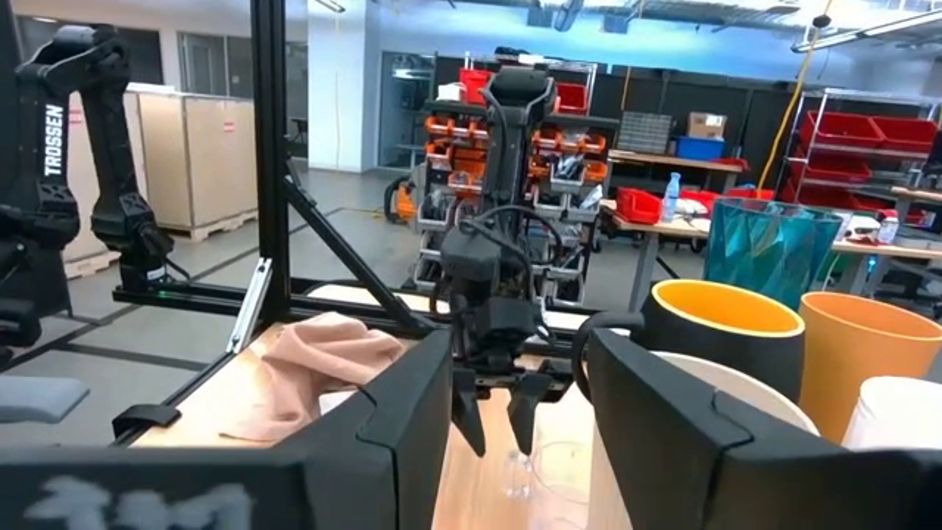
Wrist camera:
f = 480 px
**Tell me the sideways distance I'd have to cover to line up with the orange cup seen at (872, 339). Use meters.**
right by 0.233 m

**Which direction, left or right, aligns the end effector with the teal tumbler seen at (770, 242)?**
right

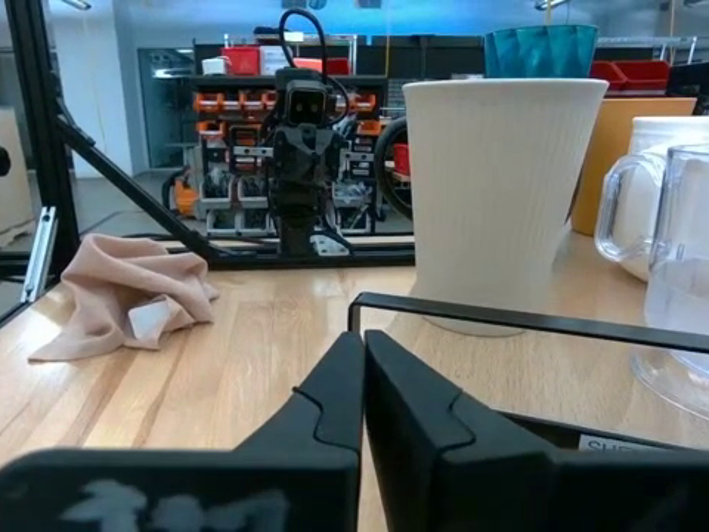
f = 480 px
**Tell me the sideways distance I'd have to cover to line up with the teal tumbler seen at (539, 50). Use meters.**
right by 0.167 m

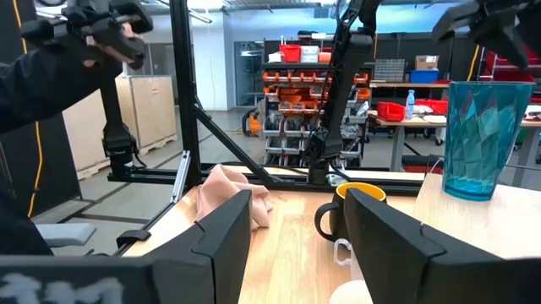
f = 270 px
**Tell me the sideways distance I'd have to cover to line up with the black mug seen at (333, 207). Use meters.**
right by 0.096 m

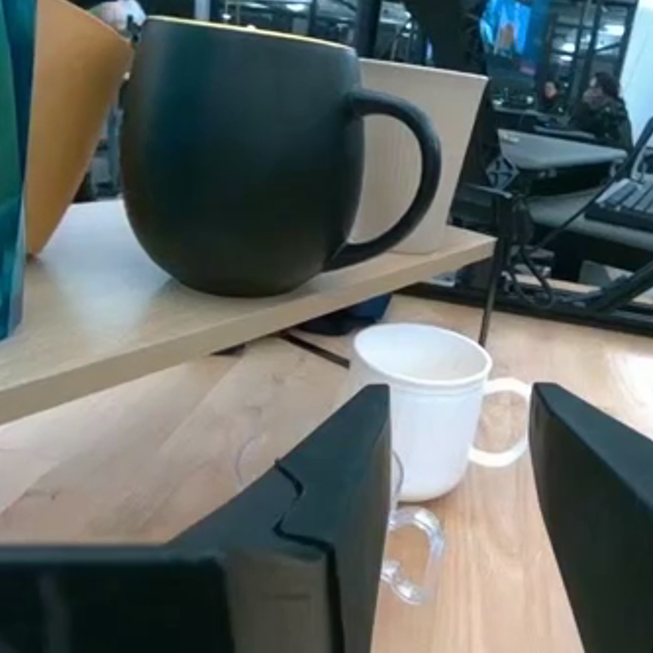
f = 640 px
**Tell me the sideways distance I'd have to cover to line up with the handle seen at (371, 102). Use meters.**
left by 0.024 m

